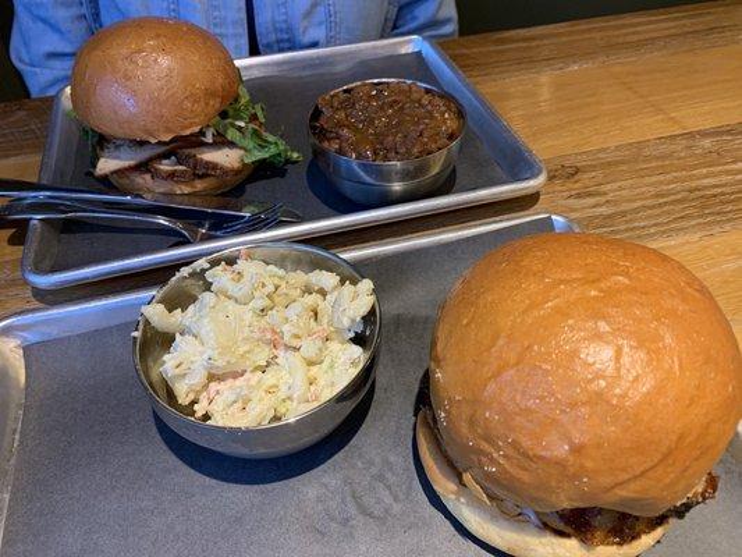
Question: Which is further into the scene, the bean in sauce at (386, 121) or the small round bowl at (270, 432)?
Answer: the bean in sauce

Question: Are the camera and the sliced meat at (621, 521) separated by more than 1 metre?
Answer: no

